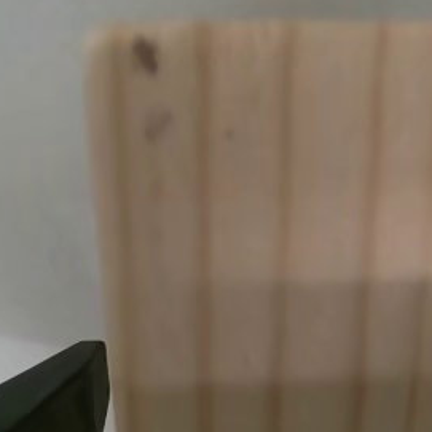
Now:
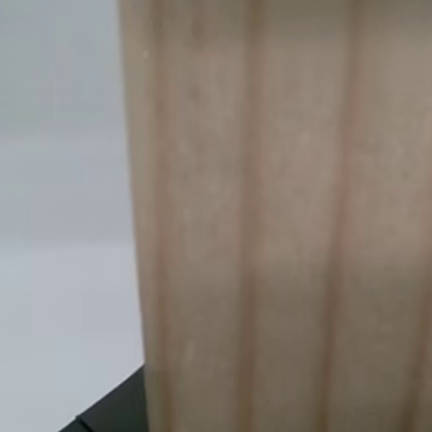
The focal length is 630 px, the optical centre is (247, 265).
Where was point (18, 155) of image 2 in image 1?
out of view
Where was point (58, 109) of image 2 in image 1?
out of view
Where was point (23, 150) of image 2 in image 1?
out of view
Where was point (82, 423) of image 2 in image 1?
on the gripper
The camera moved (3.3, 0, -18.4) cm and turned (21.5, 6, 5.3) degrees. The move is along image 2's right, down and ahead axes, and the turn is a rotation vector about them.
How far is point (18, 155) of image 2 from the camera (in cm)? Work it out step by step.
In image 1: out of view, so can't triangulate
Depth by eye ≈ 29.1 cm
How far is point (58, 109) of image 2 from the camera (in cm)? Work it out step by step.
In image 1: out of view, so can't triangulate
Depth by eye ≈ 29.4 cm
